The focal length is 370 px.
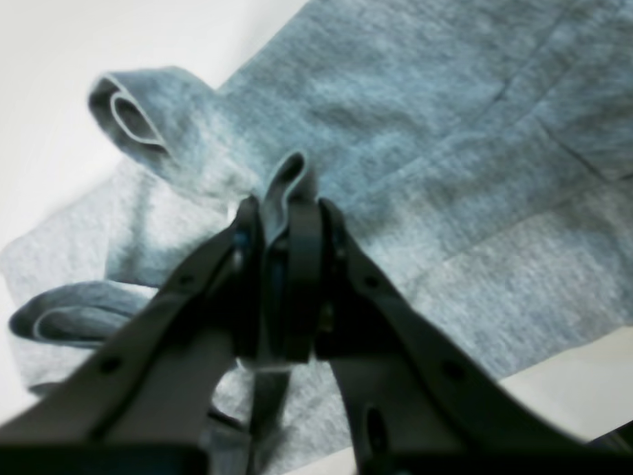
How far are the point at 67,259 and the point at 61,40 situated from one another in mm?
102

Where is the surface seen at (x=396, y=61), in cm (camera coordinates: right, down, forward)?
(3.3, -7.3, 15.8)

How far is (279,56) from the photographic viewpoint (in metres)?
0.157

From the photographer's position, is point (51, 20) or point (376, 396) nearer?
point (376, 396)

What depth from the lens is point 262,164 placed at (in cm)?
14.8

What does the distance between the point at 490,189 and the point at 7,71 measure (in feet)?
0.739

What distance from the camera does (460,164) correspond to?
0.152m

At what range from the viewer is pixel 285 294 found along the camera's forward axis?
0.092m

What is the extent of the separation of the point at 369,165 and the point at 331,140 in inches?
0.73

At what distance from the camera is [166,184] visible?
0.156 meters

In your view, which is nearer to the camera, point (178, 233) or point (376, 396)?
point (376, 396)

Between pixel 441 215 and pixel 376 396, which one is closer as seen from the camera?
pixel 376 396

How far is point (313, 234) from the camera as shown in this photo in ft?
0.310

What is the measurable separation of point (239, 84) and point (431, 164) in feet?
0.288

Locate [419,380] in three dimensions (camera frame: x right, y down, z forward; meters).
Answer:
(0.017, 0.023, 0.062)

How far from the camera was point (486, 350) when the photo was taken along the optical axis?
15.8cm

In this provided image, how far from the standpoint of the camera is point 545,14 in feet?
0.477

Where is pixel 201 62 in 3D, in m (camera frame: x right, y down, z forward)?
(-0.050, -0.076, 0.161)

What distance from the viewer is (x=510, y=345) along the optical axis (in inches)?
6.24

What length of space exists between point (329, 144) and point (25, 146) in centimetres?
15.5

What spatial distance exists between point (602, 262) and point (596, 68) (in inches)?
2.84
